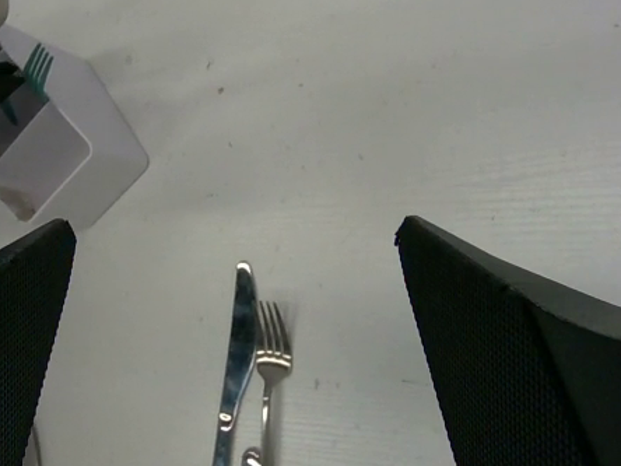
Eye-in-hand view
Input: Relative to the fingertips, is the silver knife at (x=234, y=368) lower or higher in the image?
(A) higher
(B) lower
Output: B
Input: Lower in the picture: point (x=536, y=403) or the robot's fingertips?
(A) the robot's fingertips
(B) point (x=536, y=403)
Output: B
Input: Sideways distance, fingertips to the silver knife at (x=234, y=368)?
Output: 0.2 inches left.
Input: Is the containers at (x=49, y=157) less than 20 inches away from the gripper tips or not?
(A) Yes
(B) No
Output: A
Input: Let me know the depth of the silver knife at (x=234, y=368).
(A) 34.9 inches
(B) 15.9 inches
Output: B
